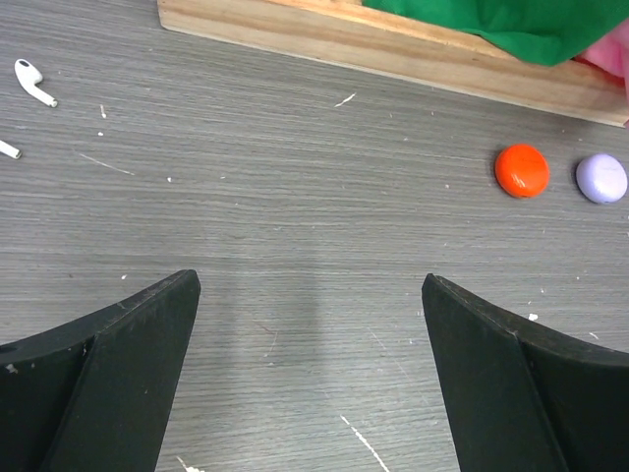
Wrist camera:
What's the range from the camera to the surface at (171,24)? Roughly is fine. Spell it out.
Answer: Twenty-nine centimetres.
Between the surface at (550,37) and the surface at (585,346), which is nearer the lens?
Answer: The surface at (585,346).
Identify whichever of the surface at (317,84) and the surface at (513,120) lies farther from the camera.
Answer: The surface at (513,120).
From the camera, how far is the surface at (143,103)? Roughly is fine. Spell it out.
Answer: Twenty-eight centimetres.
